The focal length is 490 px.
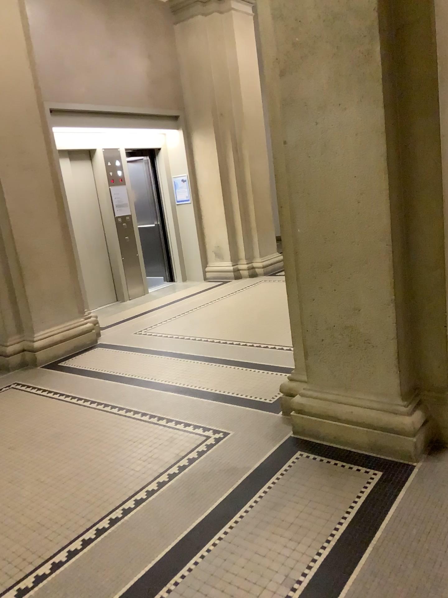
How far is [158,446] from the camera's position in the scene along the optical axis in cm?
294

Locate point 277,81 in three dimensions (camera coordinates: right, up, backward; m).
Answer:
(0.28, 1.09, -2.57)

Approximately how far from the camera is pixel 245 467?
8.51 feet

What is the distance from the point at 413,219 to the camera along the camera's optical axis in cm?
246

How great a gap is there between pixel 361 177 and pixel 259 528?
165 cm

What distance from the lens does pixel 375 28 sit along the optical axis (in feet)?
7.18

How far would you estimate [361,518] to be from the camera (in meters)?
2.08

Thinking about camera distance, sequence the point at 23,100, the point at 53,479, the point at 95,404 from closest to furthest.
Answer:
the point at 53,479 → the point at 95,404 → the point at 23,100

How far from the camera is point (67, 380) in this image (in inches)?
167

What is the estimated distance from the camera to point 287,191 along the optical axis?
265 cm

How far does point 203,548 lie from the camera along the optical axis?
2029mm

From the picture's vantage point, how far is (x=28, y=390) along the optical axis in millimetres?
4188

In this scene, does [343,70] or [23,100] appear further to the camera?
[23,100]

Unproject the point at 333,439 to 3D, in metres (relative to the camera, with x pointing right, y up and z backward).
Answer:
(0.60, -0.80, -2.69)

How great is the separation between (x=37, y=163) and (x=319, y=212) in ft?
11.1

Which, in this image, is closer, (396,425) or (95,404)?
(396,425)

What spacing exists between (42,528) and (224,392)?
1596 millimetres

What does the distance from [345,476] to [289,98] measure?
1895 mm

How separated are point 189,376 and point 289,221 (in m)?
1.82

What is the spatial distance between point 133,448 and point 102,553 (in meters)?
0.89

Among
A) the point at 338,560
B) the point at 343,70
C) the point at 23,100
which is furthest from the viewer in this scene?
the point at 23,100

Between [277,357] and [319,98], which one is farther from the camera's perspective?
[277,357]

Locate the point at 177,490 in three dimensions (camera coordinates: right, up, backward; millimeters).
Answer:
(-227, -985, -2463)
